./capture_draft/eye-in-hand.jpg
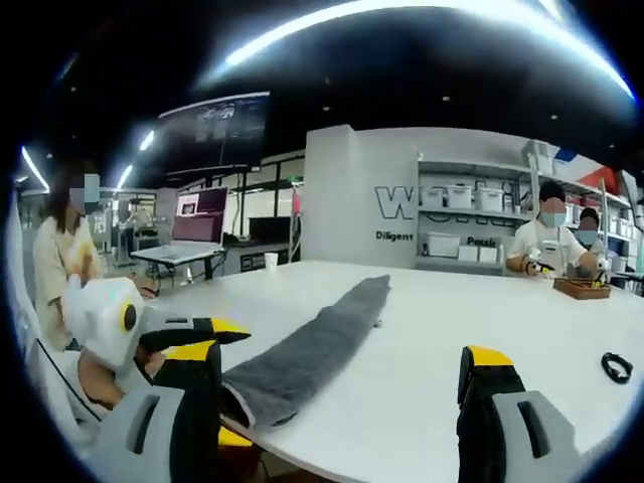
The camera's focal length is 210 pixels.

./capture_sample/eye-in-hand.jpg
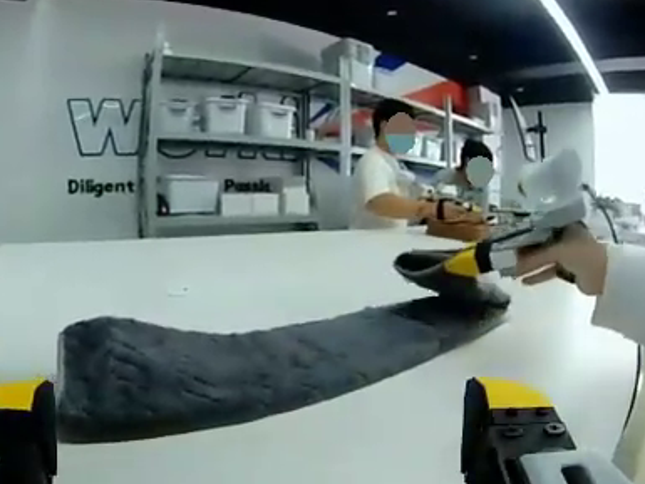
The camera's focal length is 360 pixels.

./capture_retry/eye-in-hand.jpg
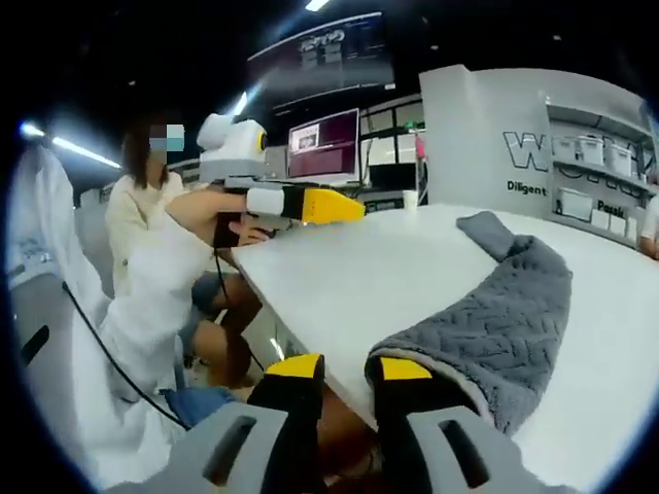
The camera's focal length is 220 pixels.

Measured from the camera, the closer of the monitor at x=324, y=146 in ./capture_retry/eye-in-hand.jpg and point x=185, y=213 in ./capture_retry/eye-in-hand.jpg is point x=185, y=213 in ./capture_retry/eye-in-hand.jpg.
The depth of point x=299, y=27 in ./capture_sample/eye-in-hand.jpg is 3.11 m.
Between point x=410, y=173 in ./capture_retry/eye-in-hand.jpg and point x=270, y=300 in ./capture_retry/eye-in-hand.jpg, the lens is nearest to point x=270, y=300 in ./capture_retry/eye-in-hand.jpg.
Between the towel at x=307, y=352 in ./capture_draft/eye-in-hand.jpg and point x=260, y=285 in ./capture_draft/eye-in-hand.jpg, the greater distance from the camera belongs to point x=260, y=285 in ./capture_draft/eye-in-hand.jpg.
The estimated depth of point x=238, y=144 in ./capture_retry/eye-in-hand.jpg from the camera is 0.18 m.
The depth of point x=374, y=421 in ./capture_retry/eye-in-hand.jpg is 0.11 m.
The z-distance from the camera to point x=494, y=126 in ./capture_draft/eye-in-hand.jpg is 1.97 m.
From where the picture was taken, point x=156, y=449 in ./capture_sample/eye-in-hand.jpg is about 0.19 m away.
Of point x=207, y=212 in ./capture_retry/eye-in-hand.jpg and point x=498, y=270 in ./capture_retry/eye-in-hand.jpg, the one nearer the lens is point x=207, y=212 in ./capture_retry/eye-in-hand.jpg.
